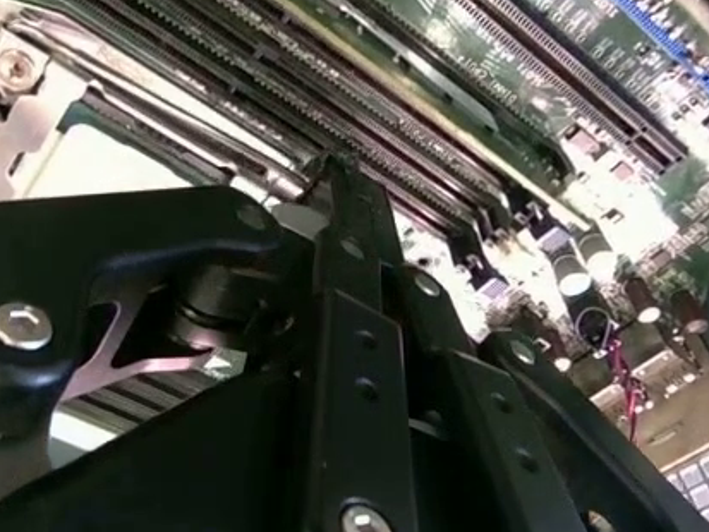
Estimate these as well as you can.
Say whether the surface at (124, 289) sits closer to the lens than the cpu @ (119, 165) does.
yes
Relative to the camera, is the surface at (175, 258) farther off than the surface at (584, 57)?
no
Determine the distance from the surface at (505, 476) to the surface at (133, 175).
11.6 cm
How far off is the surface at (133, 175) from whoever took this picture?
16.1 cm
Let me know the depth of the surface at (424, 433).
9.5 cm
